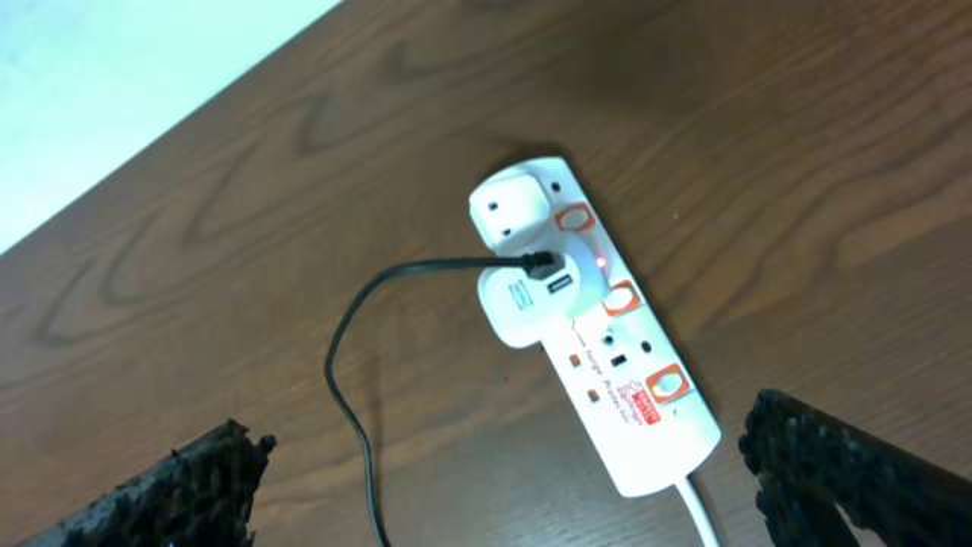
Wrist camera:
TCP lateral offset to the narrow white plastic power strip at (579, 310): 5.1cm right
forward reach from fingertips to the narrow white plastic power strip at (579, 310): 15.9cm
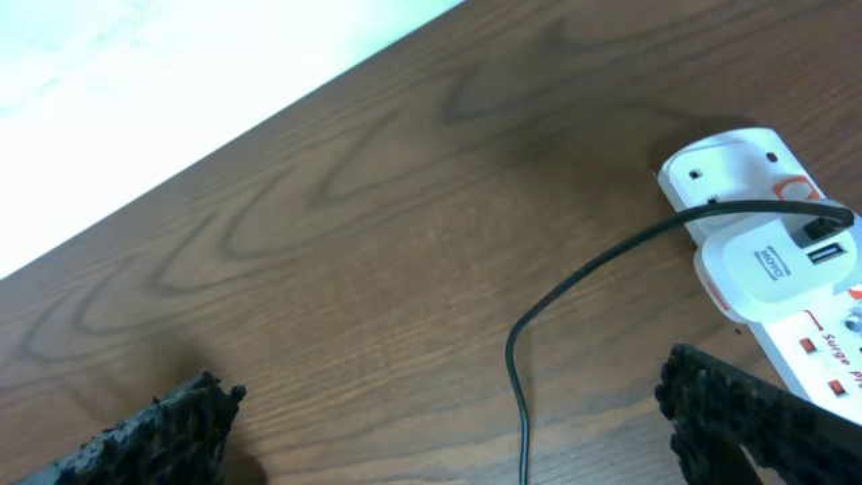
TCP lateral offset to the narrow white plastic power strip: 17.9cm right
forward reach from fingertips to the narrow white plastic power strip: 17.5cm
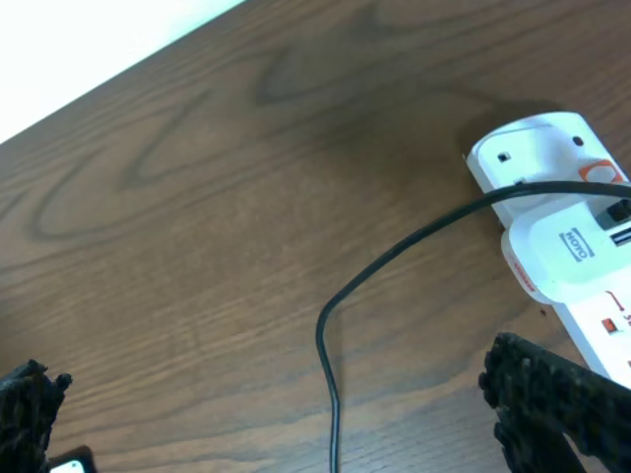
TCP lateral offset to the narrow white plastic power strip at (623, 324): 19.5cm right
forward reach from fingertips to the narrow white plastic power strip at (623, 324): 11.5cm
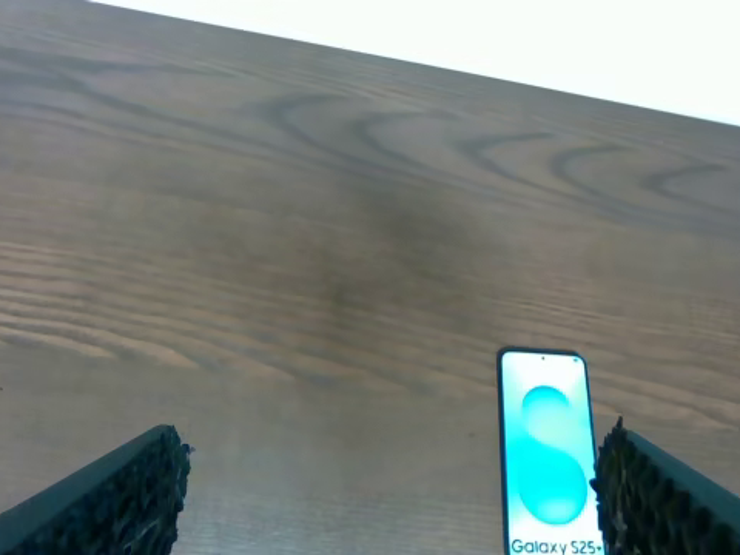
TCP lateral offset to the phone: 11.9cm right
forward reach from fingertips to the phone: 26.2cm
